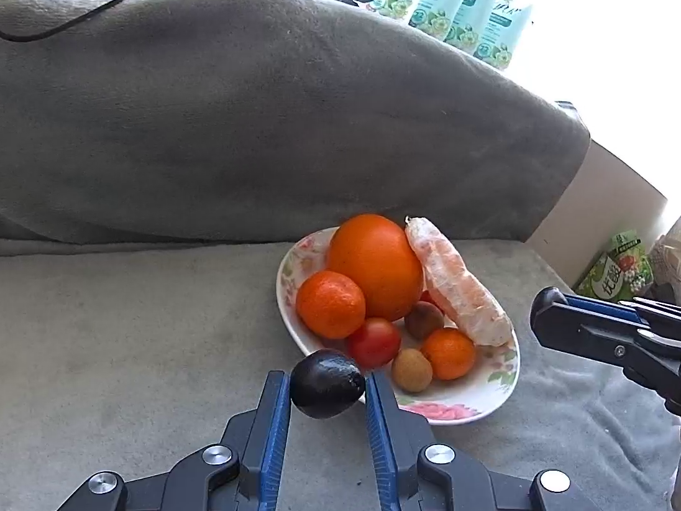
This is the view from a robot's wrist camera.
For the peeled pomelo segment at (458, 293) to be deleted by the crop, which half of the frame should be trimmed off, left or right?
right
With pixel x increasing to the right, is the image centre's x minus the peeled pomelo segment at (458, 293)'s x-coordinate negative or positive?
negative
